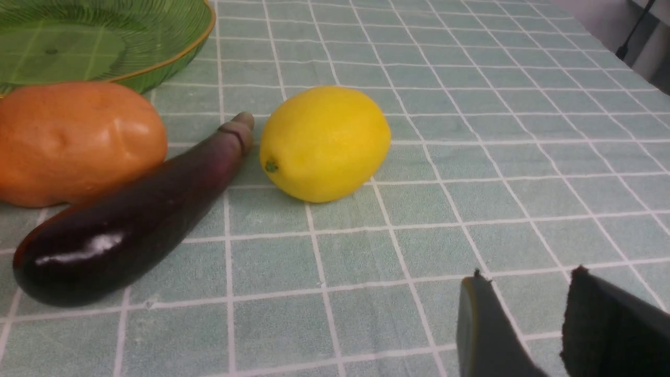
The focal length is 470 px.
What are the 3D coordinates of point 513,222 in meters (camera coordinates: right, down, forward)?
(0.107, 0.016, 0.303)

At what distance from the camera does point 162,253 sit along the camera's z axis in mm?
227

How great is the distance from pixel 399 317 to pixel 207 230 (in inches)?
4.57

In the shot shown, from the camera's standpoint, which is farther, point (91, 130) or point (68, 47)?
point (68, 47)

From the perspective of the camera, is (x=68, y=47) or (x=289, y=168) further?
(x=68, y=47)

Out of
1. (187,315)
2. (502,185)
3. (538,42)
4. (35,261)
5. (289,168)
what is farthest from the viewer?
(538,42)

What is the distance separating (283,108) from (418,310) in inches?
5.20

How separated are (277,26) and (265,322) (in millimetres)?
323

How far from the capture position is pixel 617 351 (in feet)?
0.312

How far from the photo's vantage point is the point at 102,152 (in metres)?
0.239

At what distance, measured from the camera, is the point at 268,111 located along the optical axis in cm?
35.6

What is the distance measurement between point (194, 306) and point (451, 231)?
154 mm

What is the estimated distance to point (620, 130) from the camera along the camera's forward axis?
0.403 m

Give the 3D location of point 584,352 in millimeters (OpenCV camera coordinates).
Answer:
(52, 34, 104)

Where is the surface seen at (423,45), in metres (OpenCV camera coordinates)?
(0.078, -0.151, 0.473)

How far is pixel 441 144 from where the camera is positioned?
0.355 metres

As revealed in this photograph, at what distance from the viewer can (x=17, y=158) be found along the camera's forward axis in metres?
0.229

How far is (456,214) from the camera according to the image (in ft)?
0.989

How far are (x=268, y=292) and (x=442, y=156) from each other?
0.168m

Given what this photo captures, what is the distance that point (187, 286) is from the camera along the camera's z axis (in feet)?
0.781

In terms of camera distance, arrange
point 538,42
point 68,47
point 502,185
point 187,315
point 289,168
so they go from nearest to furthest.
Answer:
point 187,315 → point 289,168 → point 502,185 → point 68,47 → point 538,42

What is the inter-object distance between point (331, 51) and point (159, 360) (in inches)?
12.42

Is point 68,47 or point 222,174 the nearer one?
point 222,174
